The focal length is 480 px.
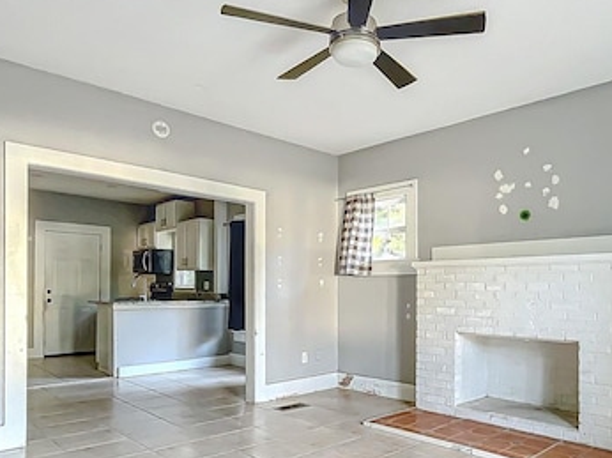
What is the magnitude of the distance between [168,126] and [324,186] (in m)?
1.87

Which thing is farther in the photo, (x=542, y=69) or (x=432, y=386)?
(x=432, y=386)

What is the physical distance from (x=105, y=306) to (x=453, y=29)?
6.10 m

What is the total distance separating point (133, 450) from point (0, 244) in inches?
68.1

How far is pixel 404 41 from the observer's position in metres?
3.27

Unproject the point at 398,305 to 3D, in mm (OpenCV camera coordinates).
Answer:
(1033, 843, 5034)

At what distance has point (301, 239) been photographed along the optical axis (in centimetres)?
548

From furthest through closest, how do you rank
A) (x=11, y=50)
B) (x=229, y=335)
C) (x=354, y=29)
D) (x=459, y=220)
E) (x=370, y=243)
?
(x=229, y=335)
(x=370, y=243)
(x=459, y=220)
(x=11, y=50)
(x=354, y=29)

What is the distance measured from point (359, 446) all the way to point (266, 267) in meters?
2.34

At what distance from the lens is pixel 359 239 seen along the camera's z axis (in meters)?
5.40

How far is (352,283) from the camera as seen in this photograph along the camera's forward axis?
5566 mm

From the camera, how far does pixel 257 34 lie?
329 centimetres

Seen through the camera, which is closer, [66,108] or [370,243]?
[66,108]

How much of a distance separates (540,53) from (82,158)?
11.5ft

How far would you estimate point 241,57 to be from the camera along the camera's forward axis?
363cm

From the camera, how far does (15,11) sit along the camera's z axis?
328 centimetres

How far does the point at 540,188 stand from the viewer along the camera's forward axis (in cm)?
393

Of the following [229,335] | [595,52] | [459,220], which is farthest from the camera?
[229,335]

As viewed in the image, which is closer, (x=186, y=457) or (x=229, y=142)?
(x=186, y=457)

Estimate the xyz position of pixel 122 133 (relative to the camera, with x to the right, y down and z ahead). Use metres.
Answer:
(-1.47, -0.75, 4.40)

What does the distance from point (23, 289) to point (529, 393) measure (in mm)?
4153

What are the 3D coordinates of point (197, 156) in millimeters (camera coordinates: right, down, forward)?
(-968, -632, 4814)

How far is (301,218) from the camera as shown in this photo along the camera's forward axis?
5.51 meters
